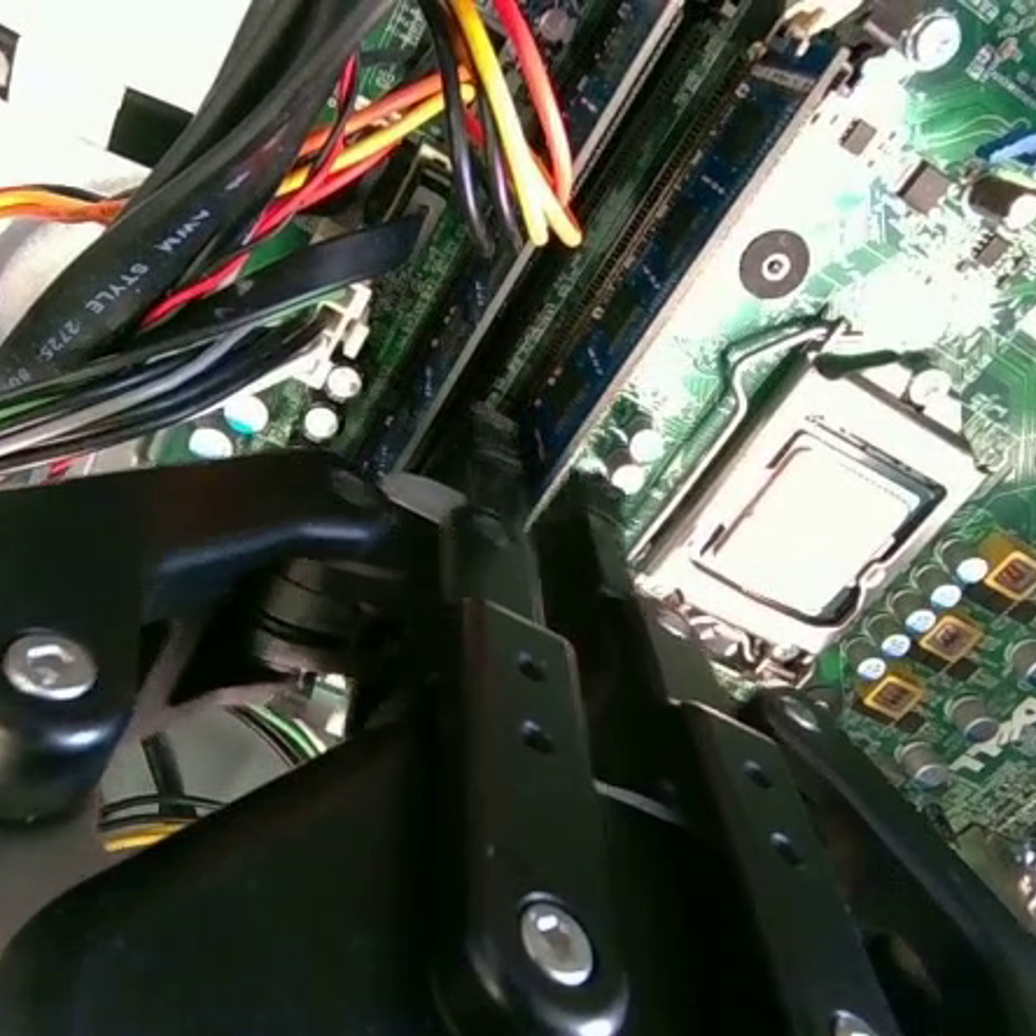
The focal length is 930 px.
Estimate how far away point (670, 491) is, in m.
0.179
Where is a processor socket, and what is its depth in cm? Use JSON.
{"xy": [838, 479], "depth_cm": 17.5}
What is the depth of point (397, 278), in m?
0.155
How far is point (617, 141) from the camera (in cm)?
14.4
